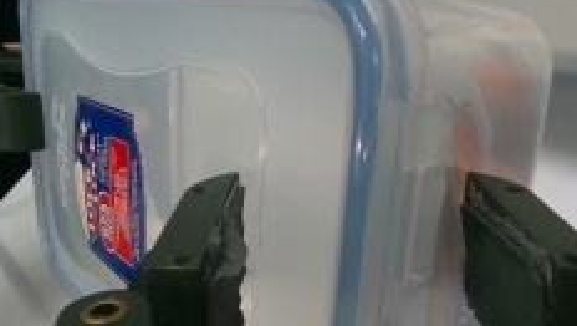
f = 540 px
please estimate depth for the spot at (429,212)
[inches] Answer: 3.5 inches
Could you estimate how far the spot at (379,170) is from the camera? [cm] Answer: 7.9 centimetres
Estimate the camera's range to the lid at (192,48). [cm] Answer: 12.4 centimetres
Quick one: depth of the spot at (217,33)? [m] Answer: 0.108 metres
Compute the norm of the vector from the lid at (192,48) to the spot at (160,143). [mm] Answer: 45 millimetres
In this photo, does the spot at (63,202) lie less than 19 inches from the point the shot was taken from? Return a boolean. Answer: True
